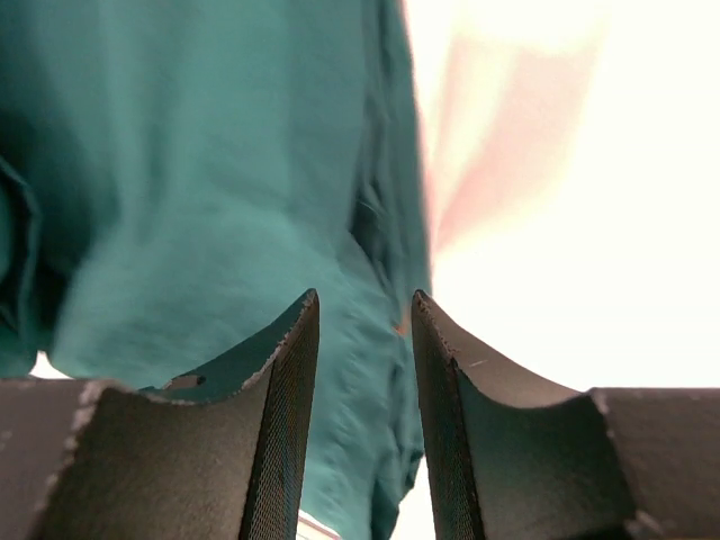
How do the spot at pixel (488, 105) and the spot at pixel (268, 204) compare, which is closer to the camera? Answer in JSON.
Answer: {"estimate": "spot at pixel (488, 105)"}
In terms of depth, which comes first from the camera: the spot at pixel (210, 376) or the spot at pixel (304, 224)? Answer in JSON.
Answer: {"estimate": "spot at pixel (210, 376)"}
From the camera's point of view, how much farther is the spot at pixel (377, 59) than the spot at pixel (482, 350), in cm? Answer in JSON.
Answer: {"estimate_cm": 5.0}
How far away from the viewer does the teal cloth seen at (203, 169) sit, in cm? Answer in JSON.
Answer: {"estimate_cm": 17.7}
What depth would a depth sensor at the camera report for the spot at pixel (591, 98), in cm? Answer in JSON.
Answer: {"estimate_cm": 12.7}
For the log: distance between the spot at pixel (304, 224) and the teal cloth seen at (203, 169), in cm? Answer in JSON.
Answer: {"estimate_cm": 4.8}
